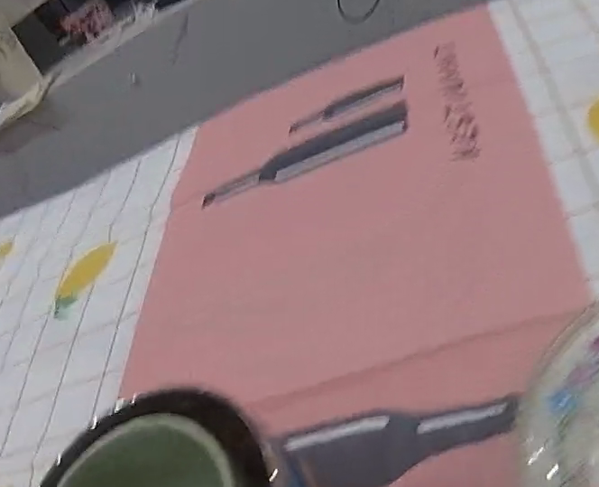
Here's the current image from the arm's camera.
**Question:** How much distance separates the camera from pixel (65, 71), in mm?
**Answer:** 1719 millimeters.

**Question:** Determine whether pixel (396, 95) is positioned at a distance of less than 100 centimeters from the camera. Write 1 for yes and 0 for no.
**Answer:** 1

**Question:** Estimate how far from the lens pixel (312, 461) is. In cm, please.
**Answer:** Looks like 30 centimeters.

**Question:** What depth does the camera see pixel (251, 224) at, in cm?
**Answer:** About 47 centimeters.

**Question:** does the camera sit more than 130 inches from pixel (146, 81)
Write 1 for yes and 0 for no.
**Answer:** 0

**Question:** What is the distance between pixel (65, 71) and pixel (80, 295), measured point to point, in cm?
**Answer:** It's about 137 centimeters.

